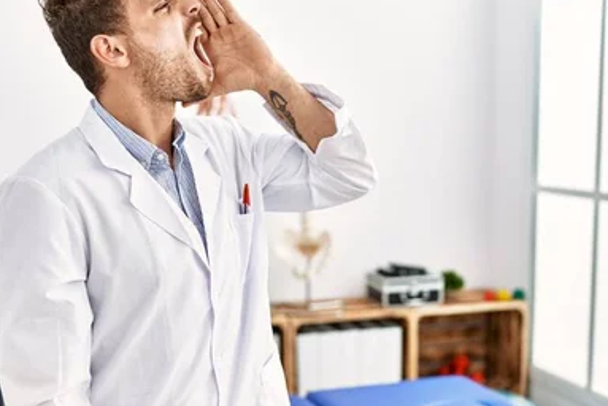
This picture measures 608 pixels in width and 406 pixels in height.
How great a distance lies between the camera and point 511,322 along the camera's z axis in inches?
145

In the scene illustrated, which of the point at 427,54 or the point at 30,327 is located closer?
the point at 30,327

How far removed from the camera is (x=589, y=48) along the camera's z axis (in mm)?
3296

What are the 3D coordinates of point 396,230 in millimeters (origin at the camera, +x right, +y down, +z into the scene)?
(404, 123, 3780)

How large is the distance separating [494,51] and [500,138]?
0.39 meters

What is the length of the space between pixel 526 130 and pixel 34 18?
2.06 metres

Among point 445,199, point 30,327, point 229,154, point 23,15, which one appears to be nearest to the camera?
point 30,327

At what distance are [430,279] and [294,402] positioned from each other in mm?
1267

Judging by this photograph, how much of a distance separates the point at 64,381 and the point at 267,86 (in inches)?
28.0

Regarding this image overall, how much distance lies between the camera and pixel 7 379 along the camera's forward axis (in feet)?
4.27

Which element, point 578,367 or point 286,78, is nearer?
point 286,78

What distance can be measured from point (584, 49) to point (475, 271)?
112 cm

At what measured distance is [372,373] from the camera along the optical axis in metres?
3.45

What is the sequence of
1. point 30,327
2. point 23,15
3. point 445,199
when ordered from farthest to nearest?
point 445,199 > point 23,15 > point 30,327

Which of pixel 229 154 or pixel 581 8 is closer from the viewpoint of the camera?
pixel 229 154

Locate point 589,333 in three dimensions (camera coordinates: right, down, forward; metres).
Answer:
(1.09, 0.50, 3.30)

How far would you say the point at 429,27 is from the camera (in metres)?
3.76

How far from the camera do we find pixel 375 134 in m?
3.71

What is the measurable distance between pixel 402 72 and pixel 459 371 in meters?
1.32

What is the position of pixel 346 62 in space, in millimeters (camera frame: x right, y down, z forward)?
(180, -593, 3651)

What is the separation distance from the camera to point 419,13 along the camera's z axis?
12.3 feet

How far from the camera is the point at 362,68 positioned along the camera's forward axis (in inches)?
145

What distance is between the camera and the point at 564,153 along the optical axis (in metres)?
3.48
